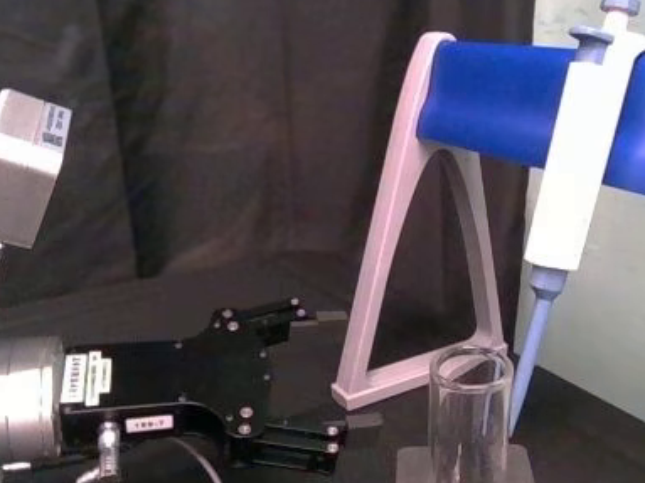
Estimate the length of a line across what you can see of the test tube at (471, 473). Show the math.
True span ≈ 1.5 cm
Endpoints: (433, 473), (502, 473)
Span in the image = 502 - 433 = 69 px
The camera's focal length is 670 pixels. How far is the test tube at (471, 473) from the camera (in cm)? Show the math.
Distance from the camera = focal length * true span / span in the image = 670 * 1.5 / 69 = 14.6 cm
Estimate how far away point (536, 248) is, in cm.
33.9
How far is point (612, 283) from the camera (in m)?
0.88
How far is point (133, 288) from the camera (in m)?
0.72
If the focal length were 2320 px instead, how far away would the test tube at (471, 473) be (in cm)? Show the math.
Distance from the camera = focal length * true span / span in the image = 2320 * 1.5 / 69 = 50.4 cm
